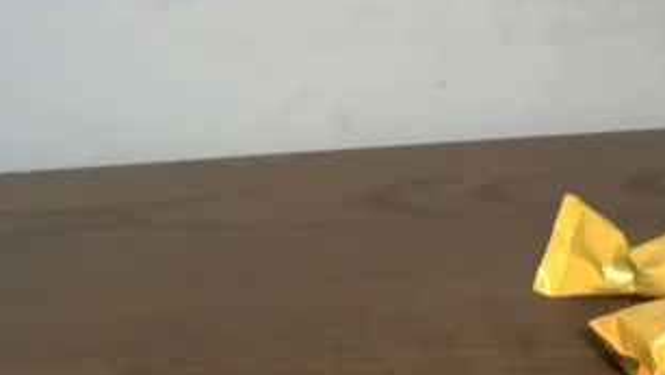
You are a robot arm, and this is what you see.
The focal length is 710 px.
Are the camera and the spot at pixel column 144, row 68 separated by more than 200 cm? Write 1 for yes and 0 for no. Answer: 0
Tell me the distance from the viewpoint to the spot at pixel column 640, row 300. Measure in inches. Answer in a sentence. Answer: The distance from the camera to the spot at pixel column 640, row 300 is 14.6 in.
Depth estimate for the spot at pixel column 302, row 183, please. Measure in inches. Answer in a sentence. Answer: From the lens, the spot at pixel column 302, row 183 is about 22.3 in away.
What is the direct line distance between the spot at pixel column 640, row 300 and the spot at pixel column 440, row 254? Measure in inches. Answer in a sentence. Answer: The distance of the spot at pixel column 640, row 300 from the spot at pixel column 440, row 254 is about 5.0 in.
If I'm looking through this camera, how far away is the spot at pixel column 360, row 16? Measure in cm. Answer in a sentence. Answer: Seen from the camera, the spot at pixel column 360, row 16 lies at a depth of 57.9 cm.
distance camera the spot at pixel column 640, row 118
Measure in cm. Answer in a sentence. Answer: The z-distance from the camera to the spot at pixel column 640, row 118 is 58.3 cm.
